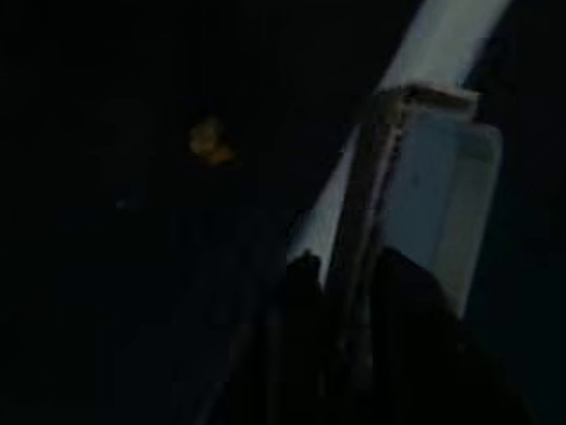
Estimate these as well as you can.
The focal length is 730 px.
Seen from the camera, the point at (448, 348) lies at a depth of 3.2 inches.
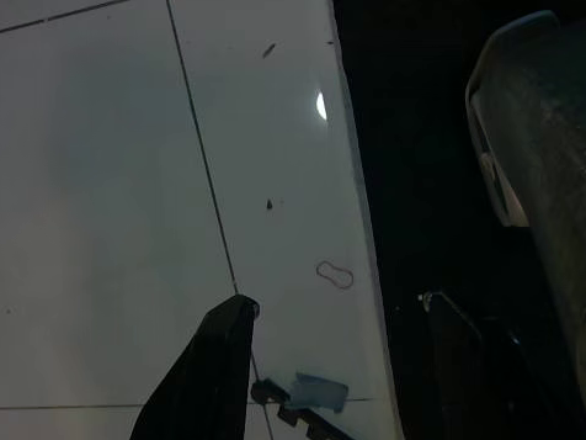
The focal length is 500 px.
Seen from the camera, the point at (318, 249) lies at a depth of 26.3 inches.
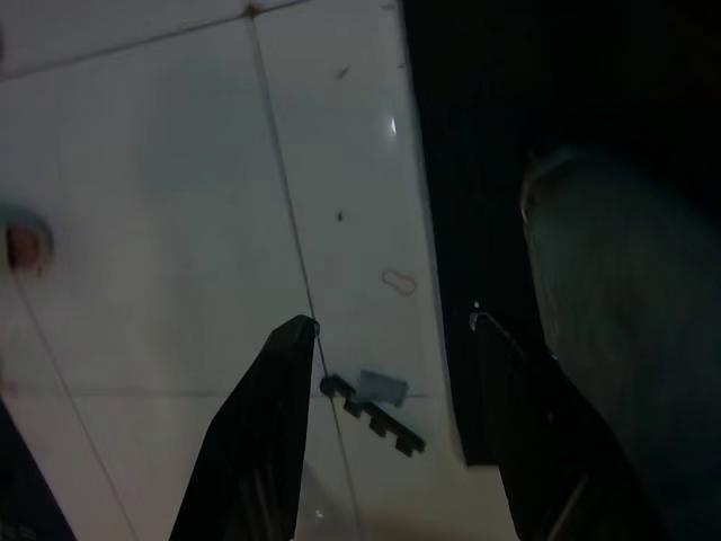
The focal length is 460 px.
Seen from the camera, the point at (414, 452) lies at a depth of 31.3 inches.
